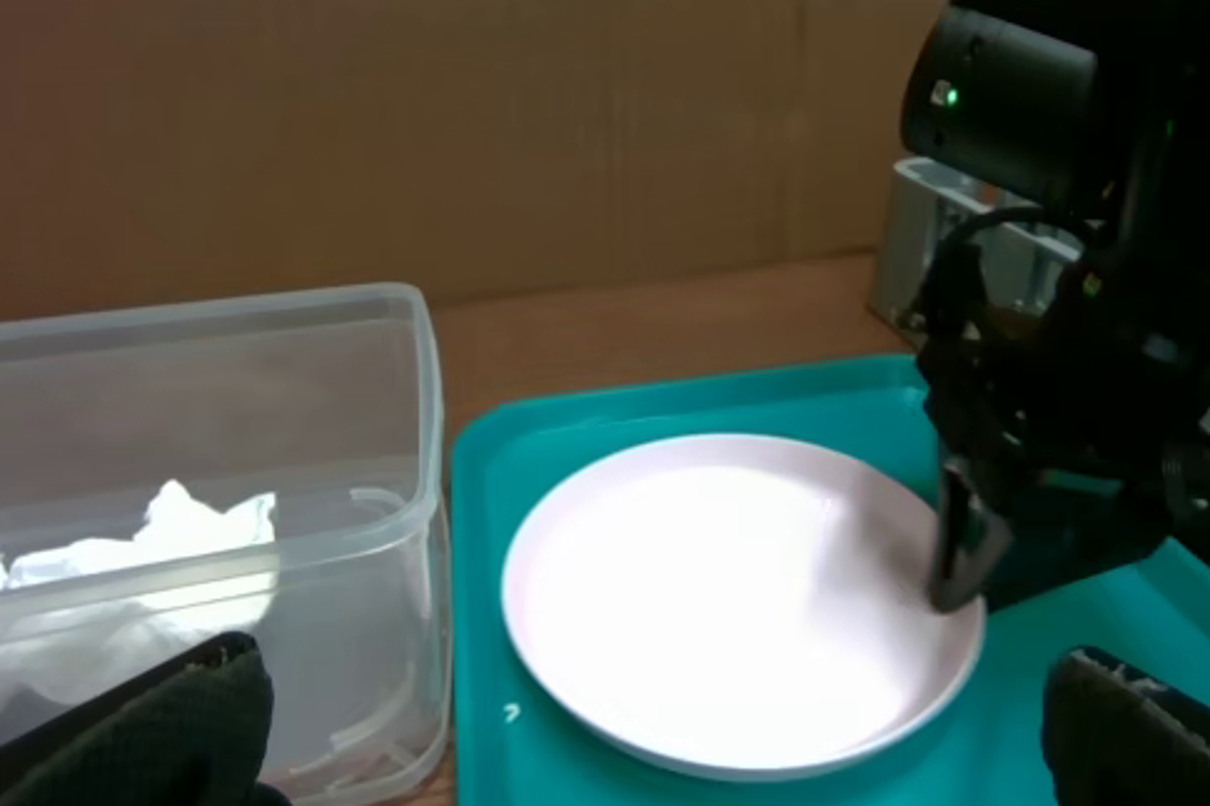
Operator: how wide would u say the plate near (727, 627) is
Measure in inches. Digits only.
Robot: 7.2
